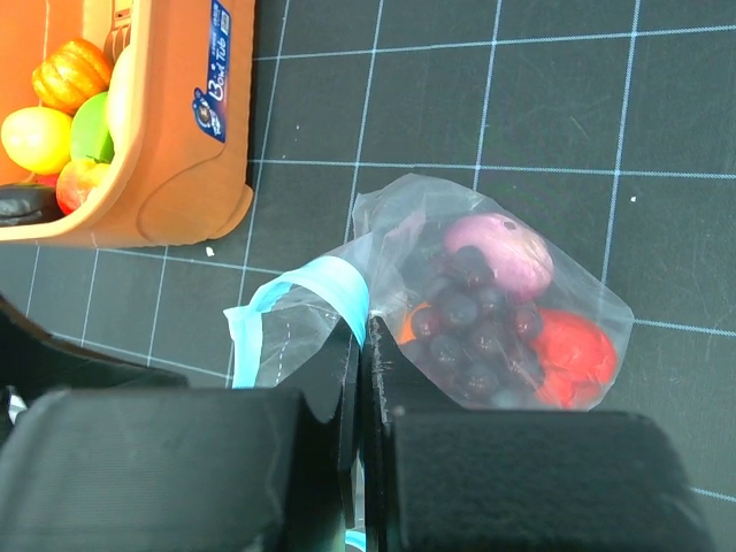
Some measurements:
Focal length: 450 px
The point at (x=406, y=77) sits 403 mm from the camera.
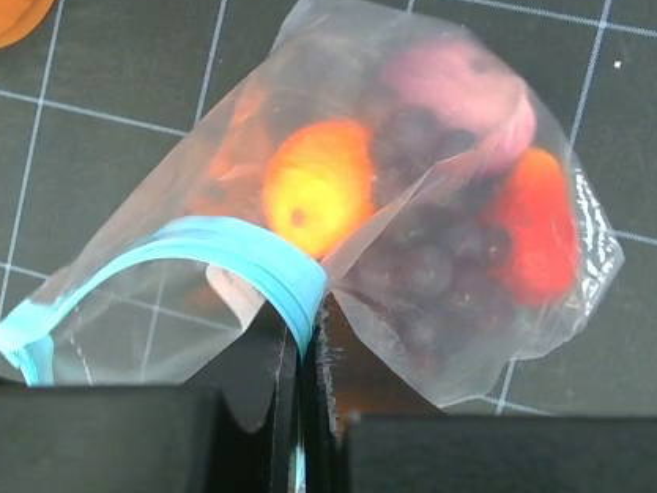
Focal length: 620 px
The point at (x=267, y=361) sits 96 mm from the camera.
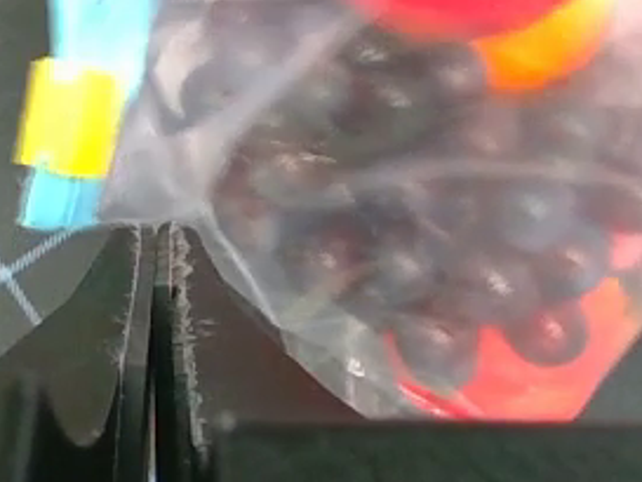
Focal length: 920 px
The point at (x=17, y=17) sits 291 mm from the camera.
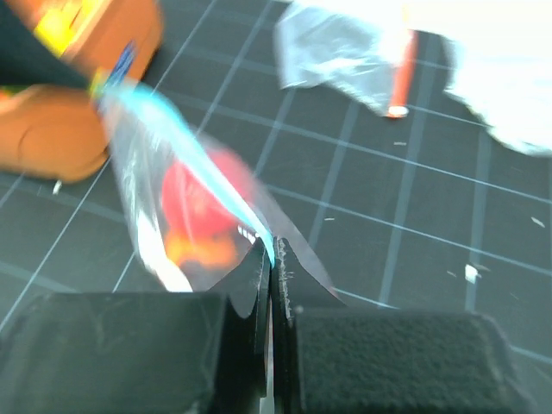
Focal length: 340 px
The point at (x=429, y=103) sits 546 mm from the camera.
